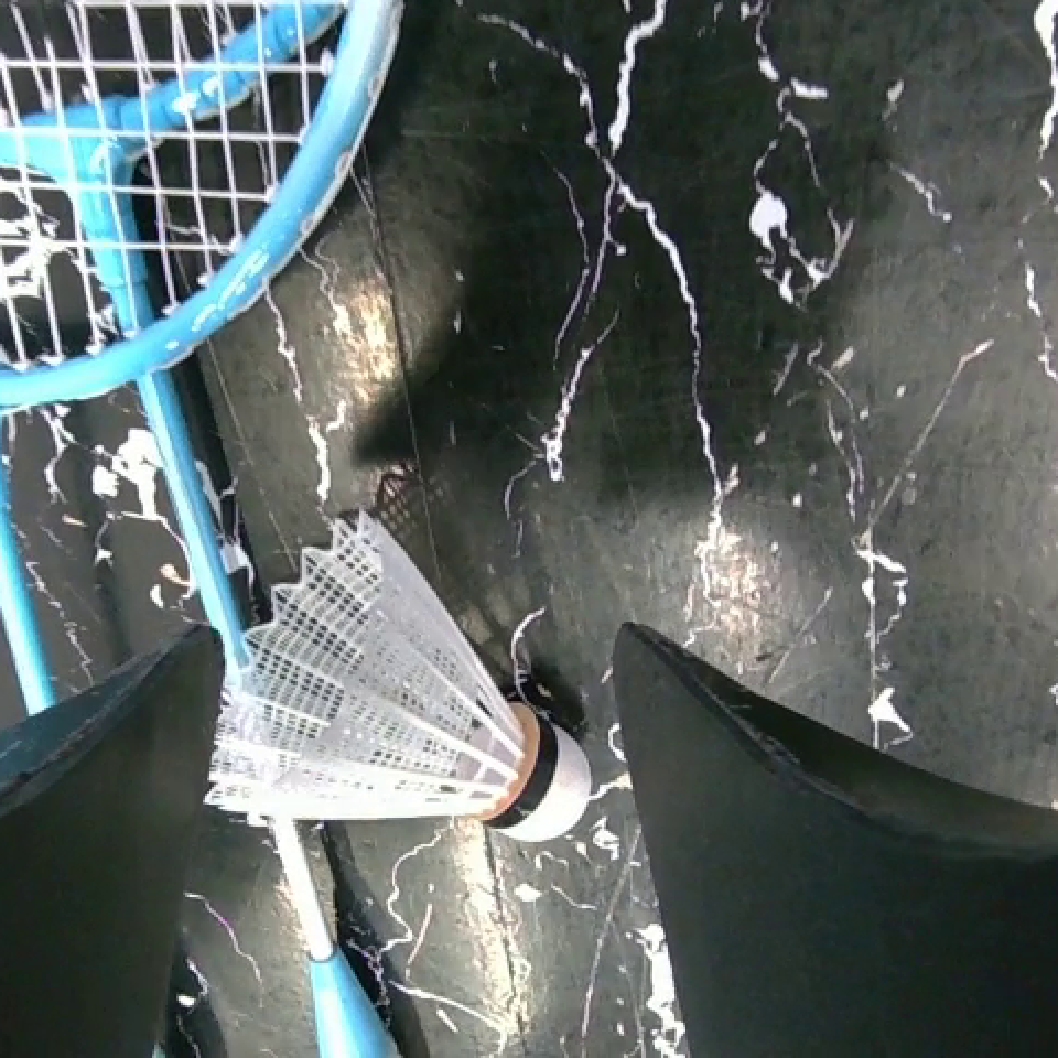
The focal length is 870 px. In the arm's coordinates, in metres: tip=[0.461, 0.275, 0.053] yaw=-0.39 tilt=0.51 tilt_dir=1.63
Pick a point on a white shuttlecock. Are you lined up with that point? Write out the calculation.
White shuttlecock: at (424, 726)
Spot straight below the gripper: (467, 552)
Offset right in the image ≈ -0.001 m
Offset up in the image ≈ -0.021 m
Image right, in the arm's axes = (cos(yaw), sin(yaw)) = (cos(-0.39), sin(-0.39)) = (0.925, -0.380)
Image up, in the arm's axes = (-sin(yaw), cos(yaw)) = (0.380, 0.925)
Move = offset right * image right + offset up * image up = -0.001 * (0.925, -0.380) + (-0.021) * (0.380, 0.925) = (-0.009, -0.019) m
Goal = tip + move = (0.461, 0.275) + (-0.009, -0.019) = (0.452, 0.256) m
Length of the move = sqrt((-0.009)^2 + (-0.019)^2) = 0.021 m
Lined up (within 0.02 m)? 0.021 >= 0.02, so no
